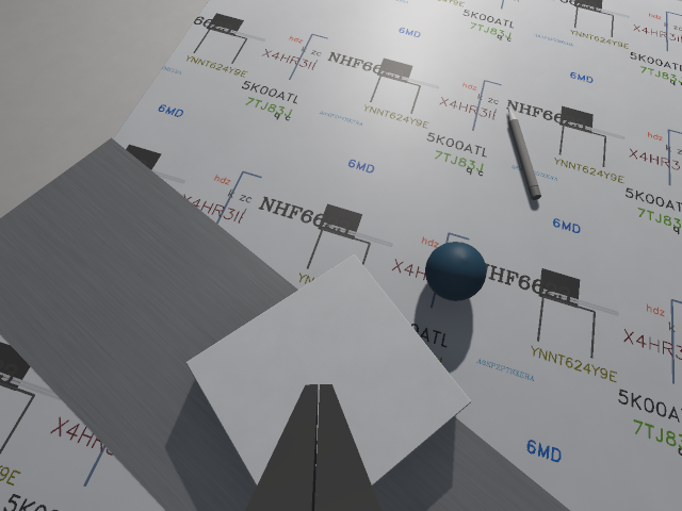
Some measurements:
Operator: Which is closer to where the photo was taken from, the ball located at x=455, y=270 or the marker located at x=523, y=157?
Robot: the ball
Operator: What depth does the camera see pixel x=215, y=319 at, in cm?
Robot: 40.6 cm
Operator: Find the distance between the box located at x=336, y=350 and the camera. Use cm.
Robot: 35.8 cm
